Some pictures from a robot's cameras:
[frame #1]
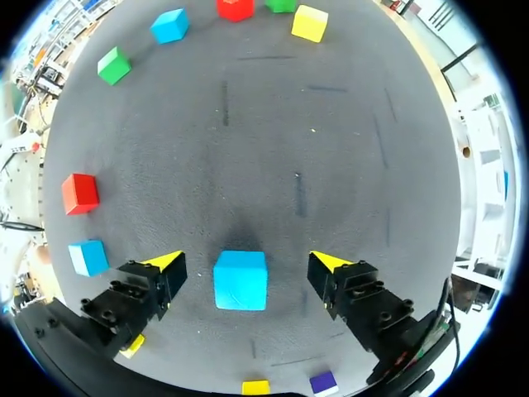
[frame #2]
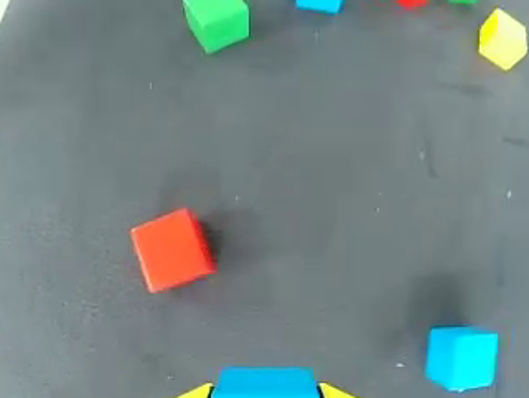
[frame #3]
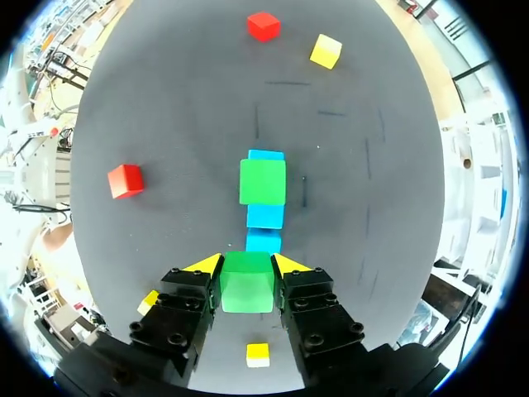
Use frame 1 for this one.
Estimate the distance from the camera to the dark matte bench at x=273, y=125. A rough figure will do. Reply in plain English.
Depth: 117 mm.
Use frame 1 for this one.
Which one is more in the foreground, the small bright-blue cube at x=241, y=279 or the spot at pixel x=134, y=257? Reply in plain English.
the small bright-blue cube at x=241, y=279
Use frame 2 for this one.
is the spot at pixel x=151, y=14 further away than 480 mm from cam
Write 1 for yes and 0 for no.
0
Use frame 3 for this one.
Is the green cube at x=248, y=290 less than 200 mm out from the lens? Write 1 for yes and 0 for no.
1
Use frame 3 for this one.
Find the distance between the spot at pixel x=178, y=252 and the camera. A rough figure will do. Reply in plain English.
Close to 177 mm.
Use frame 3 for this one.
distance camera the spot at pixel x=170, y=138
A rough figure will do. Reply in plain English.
That's 171 mm.
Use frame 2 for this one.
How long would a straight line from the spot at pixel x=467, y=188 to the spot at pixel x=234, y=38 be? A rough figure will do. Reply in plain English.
Close to 170 mm.
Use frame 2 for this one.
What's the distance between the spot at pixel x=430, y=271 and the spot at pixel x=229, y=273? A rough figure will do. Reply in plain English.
Roughly 112 mm in a straight line.
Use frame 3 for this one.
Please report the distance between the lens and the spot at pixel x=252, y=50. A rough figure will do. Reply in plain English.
That's 162 mm.
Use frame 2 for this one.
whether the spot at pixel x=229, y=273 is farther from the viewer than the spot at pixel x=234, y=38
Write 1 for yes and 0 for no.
0
